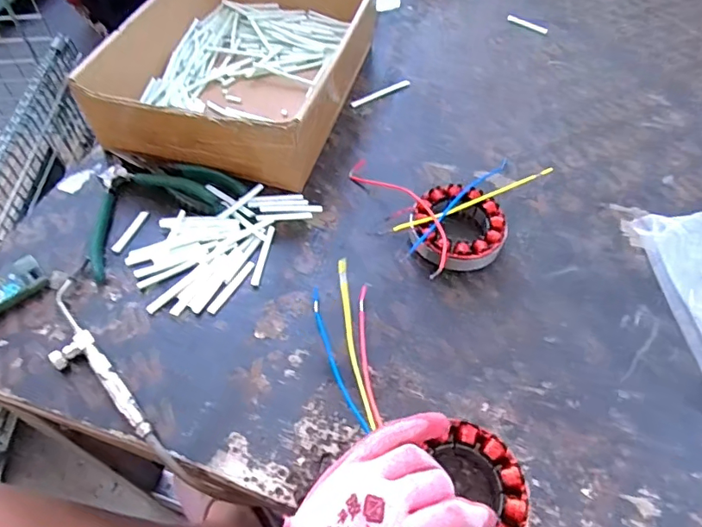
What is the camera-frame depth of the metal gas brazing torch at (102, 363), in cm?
38.8
